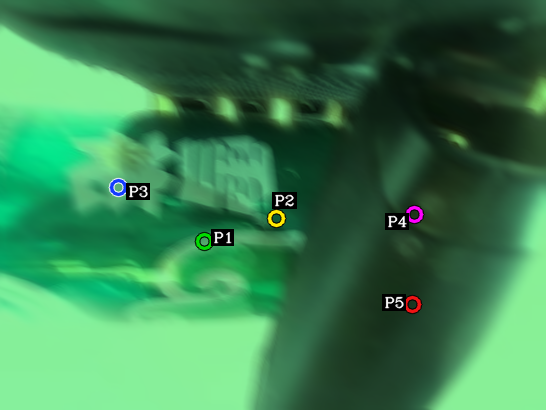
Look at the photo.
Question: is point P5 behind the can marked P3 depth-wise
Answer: No

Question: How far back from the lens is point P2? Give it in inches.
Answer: 3.3in

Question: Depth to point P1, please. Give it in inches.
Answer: 3.4in

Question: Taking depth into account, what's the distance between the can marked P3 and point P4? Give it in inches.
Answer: 2.6in

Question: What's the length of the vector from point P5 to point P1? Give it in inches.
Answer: 1.9in

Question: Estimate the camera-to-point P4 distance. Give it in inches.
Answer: 2.1in

